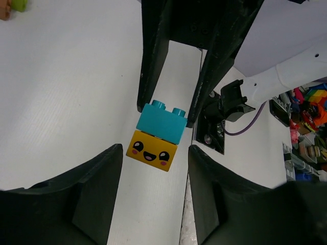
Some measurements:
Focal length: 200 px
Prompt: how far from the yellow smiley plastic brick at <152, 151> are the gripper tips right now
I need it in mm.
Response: 16 millimetres.

